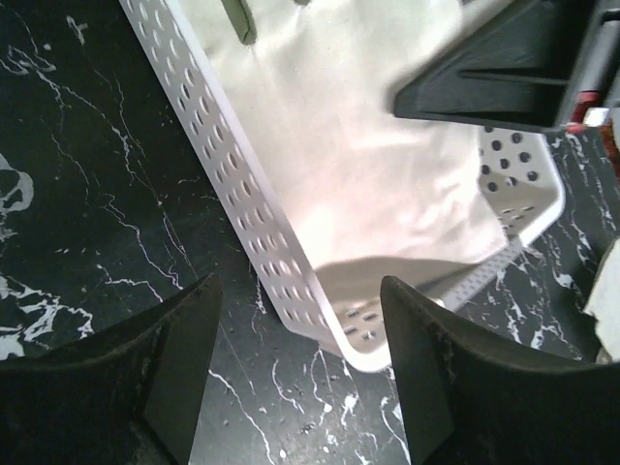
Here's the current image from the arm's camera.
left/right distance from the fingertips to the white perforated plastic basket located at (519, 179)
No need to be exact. Right by 15 centimetres.
